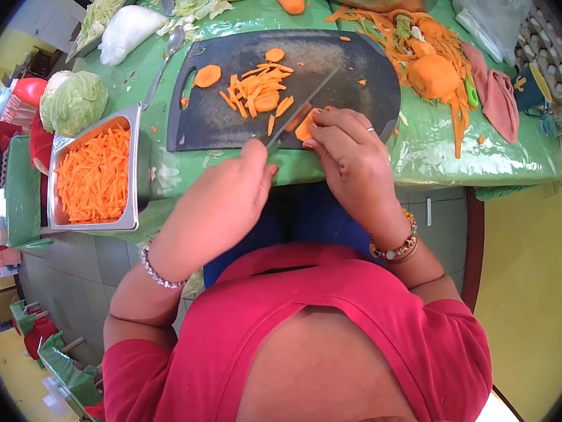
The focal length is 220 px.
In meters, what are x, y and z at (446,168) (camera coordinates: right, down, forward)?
(0.228, -0.058, 0.229)

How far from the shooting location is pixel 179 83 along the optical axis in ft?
0.867

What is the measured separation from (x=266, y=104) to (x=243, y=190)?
5.14 inches

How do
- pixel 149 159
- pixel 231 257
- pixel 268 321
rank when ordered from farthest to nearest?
pixel 231 257 > pixel 149 159 > pixel 268 321

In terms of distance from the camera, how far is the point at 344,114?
19.2cm

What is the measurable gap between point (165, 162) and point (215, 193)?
0.173 metres

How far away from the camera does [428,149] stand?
0.232 m

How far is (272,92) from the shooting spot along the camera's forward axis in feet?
0.796

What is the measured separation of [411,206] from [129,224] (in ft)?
3.547

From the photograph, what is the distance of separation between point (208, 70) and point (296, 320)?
328 millimetres

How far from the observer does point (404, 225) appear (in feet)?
0.758

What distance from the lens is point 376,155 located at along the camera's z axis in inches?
6.93

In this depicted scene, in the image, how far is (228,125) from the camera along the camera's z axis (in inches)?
10.00

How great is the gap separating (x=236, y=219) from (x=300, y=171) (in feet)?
0.370

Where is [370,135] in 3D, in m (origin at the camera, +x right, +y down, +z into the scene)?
(0.084, -0.071, 0.183)

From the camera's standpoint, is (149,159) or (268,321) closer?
(268,321)

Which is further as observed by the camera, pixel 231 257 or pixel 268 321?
pixel 231 257

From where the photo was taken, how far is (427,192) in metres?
0.873

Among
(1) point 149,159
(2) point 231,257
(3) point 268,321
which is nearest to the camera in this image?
(3) point 268,321

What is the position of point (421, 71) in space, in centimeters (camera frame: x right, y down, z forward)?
(17.6, -17.6, 18.6)

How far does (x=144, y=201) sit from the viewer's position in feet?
0.890

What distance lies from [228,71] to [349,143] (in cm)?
20.3
